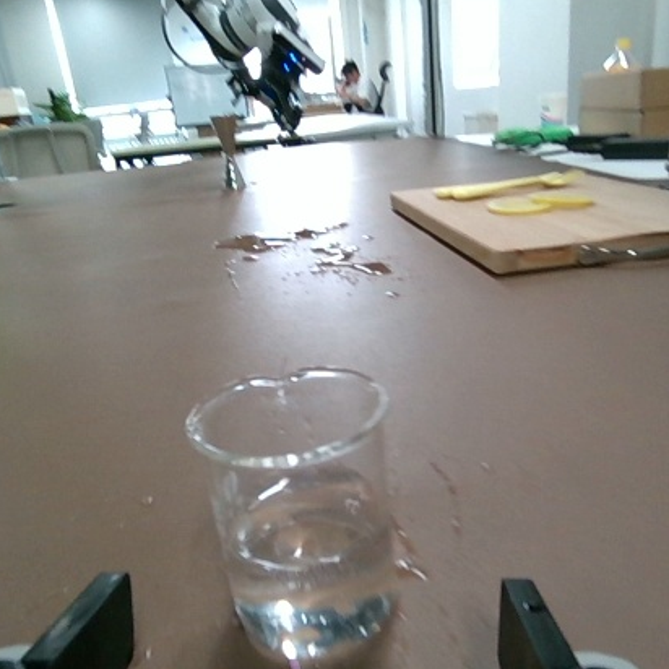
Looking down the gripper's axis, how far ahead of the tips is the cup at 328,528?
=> 33 mm.
